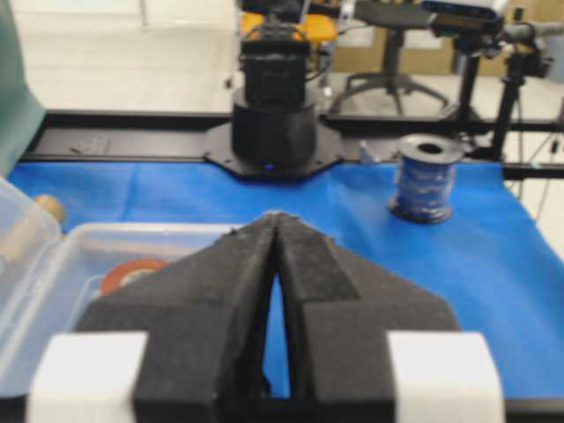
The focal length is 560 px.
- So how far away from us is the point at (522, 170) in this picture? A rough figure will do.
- 74 centimeters or so.
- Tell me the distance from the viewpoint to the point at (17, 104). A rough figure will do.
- The point at (17, 104) sits about 75 centimeters away.
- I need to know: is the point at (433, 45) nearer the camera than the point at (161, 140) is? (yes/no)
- No
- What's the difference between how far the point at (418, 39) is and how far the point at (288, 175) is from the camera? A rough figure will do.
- About 262 centimeters further away.
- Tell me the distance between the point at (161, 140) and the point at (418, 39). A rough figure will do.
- They're about 287 centimeters apart.
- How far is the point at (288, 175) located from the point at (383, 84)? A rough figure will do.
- approx 238 centimeters
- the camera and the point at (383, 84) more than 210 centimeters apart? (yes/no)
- Yes
